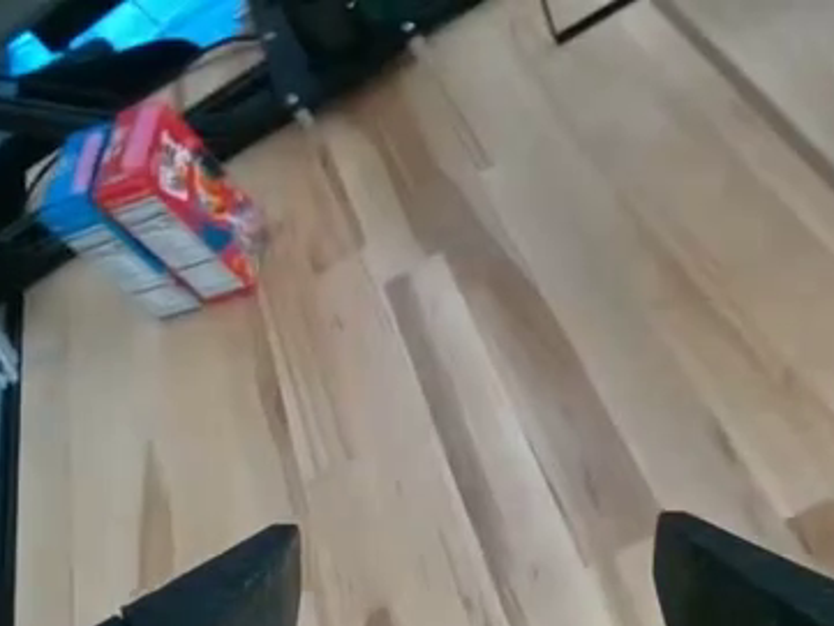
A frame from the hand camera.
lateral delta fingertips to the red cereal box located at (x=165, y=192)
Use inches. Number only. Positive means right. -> -6.4
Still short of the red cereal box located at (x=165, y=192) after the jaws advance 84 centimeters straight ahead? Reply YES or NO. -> NO.
